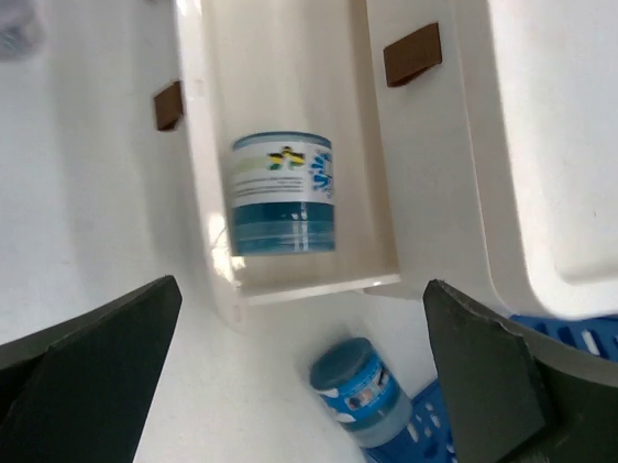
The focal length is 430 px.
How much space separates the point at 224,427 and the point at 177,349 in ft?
0.26

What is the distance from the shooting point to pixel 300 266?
29.7 centimetres

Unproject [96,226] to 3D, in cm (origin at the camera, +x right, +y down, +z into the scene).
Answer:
(-16.8, -0.4, 34.4)

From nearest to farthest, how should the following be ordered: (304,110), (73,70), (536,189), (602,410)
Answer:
(602,410) < (536,189) < (304,110) < (73,70)

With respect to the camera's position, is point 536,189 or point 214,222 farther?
point 214,222

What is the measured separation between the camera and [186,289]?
0.36 metres

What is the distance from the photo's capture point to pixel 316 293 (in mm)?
246

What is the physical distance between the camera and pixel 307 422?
39.6 cm

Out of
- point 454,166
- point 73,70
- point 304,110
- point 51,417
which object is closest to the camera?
point 51,417

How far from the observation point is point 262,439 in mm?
380

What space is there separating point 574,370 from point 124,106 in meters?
0.37

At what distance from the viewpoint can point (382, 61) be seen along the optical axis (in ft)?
0.87

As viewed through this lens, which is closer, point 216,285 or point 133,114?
point 216,285

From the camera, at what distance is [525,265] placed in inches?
7.18

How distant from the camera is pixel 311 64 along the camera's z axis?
1.071 ft

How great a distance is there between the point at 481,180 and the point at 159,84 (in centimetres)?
28.4

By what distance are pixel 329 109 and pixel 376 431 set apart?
26.4 centimetres

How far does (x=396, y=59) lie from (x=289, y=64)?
10.4 cm

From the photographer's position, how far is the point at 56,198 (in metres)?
0.34

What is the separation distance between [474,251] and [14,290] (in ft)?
1.05

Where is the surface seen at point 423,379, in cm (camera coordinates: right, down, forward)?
(12.1, 15.6, 44.5)

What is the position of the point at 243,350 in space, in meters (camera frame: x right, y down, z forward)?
(-0.058, 0.105, 0.379)

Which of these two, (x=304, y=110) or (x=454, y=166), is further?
(x=304, y=110)
